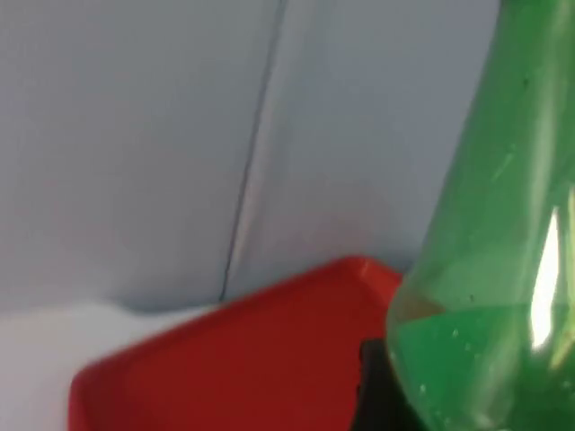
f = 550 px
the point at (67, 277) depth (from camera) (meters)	0.52
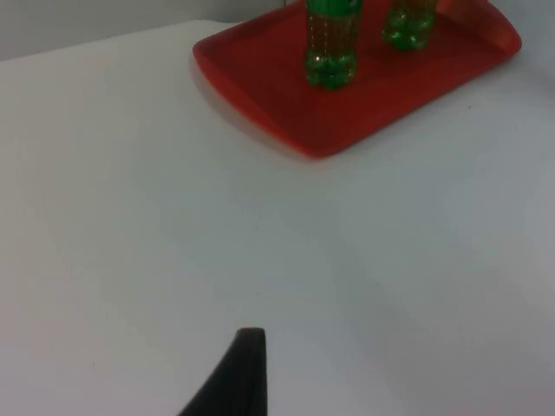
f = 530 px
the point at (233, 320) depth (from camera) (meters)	0.44
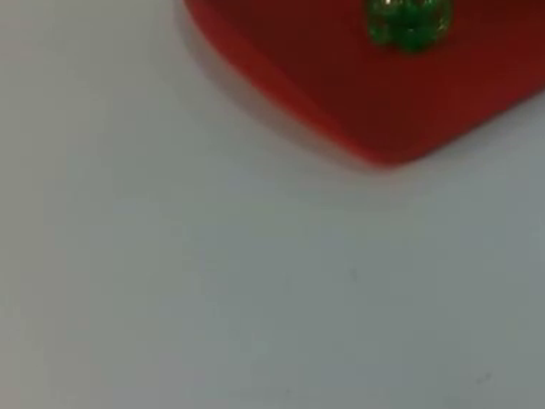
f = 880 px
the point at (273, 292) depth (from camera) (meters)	0.50
